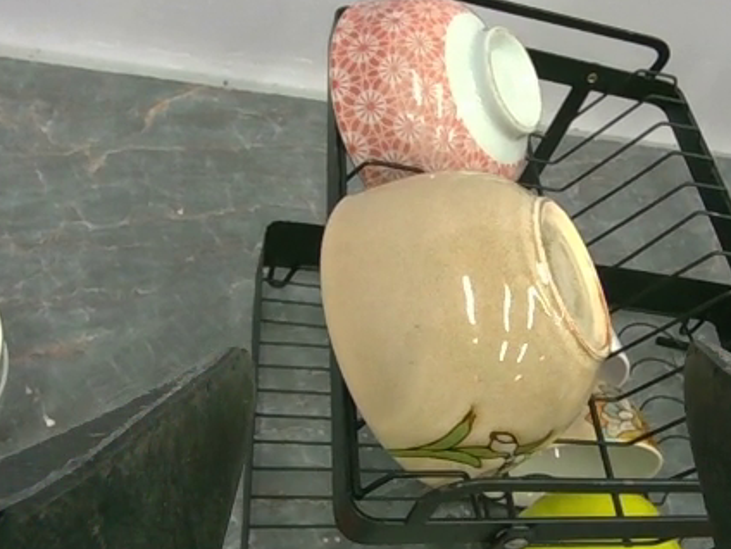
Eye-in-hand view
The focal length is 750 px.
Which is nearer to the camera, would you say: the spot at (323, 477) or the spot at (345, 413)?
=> The spot at (345, 413)
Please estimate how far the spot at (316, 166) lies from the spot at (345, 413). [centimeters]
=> 43.7 cm
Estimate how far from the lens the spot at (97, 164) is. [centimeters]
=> 59.6 cm
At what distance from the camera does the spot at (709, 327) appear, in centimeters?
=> 63.1 cm
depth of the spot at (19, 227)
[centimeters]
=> 54.7 cm
